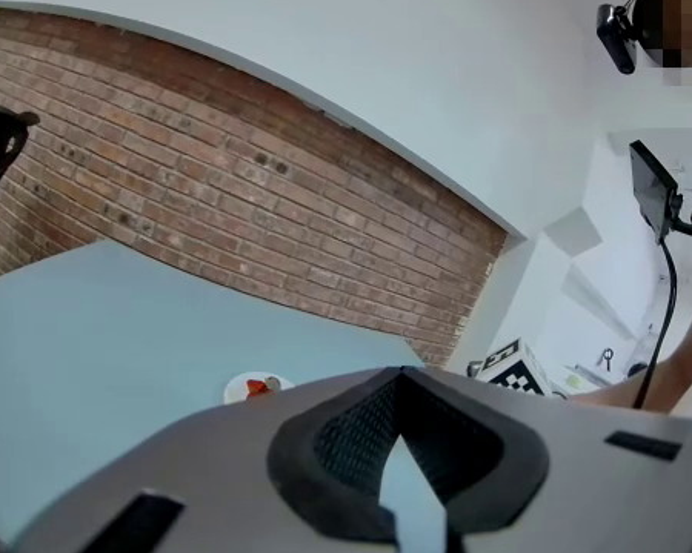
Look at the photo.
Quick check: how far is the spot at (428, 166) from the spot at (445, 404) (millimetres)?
Looks like 797 millimetres.
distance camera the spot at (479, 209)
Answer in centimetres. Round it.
Somewhere near 84 centimetres.
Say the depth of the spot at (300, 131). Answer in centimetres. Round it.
Its depth is about 70 centimetres.
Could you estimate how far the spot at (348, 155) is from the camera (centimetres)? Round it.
I'd estimate 75 centimetres.
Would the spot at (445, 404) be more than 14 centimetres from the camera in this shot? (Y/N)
N
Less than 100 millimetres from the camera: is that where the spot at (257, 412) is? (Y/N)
Y
